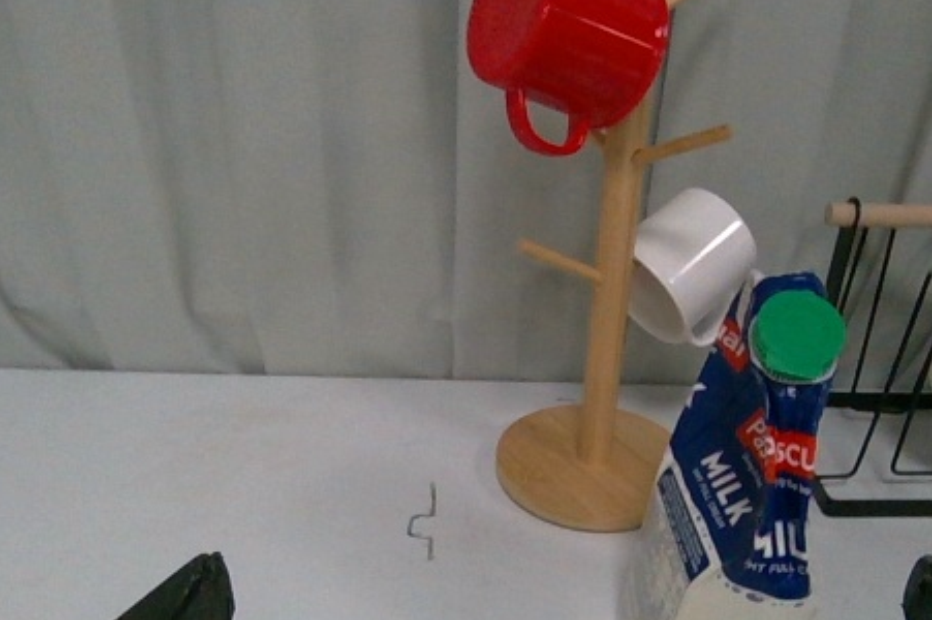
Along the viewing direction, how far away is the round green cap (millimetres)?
About 282 mm.
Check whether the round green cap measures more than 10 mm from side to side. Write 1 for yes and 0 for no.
1
